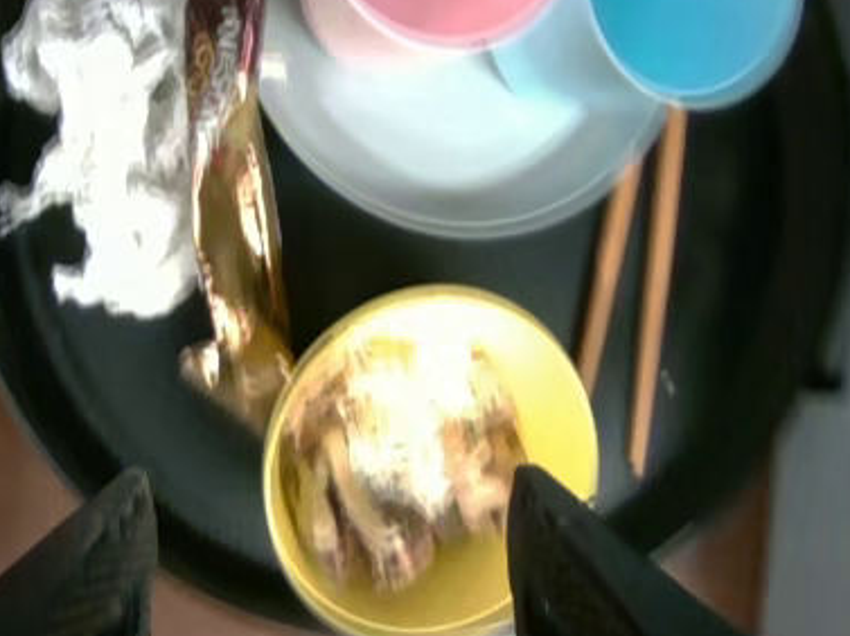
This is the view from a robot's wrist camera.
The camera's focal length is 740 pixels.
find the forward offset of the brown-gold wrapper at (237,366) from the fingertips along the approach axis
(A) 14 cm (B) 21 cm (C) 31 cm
(A) 14 cm
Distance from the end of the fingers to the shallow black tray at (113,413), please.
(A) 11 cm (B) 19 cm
(B) 19 cm
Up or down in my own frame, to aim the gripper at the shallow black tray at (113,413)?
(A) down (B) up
(A) down
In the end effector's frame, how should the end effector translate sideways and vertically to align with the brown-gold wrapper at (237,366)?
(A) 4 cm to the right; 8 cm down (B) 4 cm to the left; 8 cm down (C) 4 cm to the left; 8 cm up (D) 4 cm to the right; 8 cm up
(B) 4 cm to the left; 8 cm down
